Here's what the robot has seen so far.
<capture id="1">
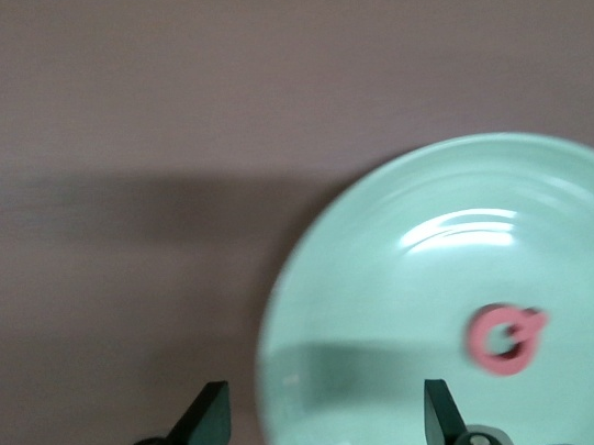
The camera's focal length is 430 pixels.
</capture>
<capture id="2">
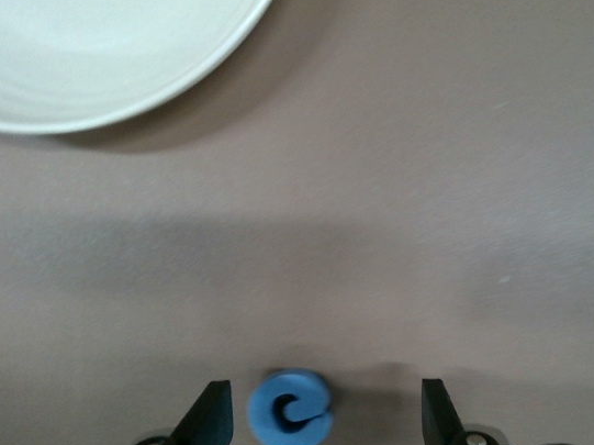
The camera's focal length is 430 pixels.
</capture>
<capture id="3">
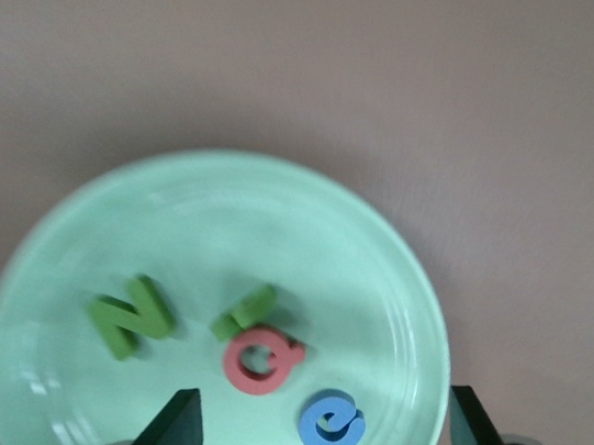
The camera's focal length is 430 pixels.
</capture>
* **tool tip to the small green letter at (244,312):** 5.8 centimeters
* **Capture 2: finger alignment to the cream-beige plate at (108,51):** 9.2 centimeters left, 13.7 centimeters up
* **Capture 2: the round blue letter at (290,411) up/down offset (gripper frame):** 0.8 centimeters down
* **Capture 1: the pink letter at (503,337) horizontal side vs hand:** right
